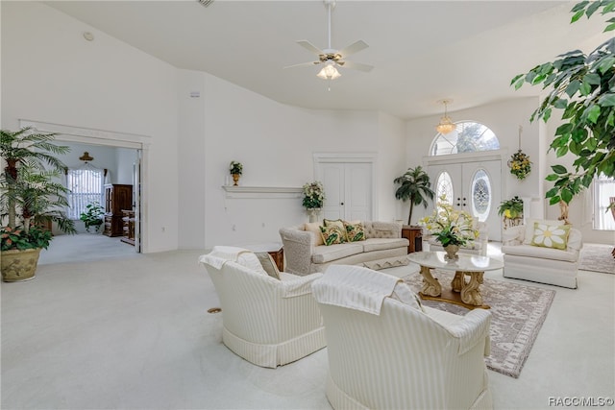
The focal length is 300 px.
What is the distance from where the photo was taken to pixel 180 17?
4707 millimetres

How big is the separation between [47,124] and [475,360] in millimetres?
6548

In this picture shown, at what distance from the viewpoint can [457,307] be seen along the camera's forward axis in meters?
3.25

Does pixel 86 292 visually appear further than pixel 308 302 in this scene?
Yes

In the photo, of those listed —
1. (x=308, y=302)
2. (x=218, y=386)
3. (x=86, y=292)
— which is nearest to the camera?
(x=218, y=386)

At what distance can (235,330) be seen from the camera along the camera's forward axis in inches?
91.5

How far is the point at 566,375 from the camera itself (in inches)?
80.2

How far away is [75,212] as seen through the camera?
977 cm

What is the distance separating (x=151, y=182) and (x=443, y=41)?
5.86 metres

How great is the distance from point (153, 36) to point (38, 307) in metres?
4.60

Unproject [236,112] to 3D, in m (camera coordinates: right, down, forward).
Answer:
(-1.61, -2.11, 6.88)

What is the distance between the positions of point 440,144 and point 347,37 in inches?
201

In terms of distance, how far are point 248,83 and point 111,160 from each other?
21.9 ft

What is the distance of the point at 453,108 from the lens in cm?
791

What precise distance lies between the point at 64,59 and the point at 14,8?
2.76 ft

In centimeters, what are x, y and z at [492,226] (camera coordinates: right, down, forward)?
(473, 54, 770)

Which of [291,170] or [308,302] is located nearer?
[308,302]

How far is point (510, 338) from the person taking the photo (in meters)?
2.55

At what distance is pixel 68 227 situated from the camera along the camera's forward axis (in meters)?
4.68

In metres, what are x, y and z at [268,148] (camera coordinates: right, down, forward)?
(-0.96, -1.40, 7.43)

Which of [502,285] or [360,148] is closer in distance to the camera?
[502,285]

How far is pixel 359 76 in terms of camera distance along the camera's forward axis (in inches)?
236

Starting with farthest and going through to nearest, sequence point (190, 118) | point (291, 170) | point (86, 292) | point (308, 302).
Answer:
point (291, 170), point (190, 118), point (86, 292), point (308, 302)
